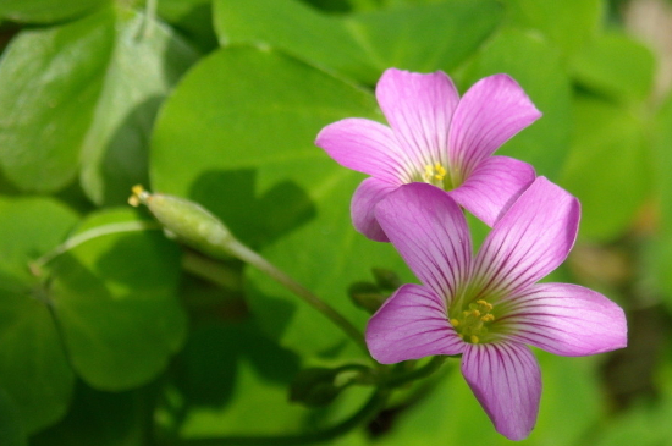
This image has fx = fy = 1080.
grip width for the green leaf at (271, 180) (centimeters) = 2.3
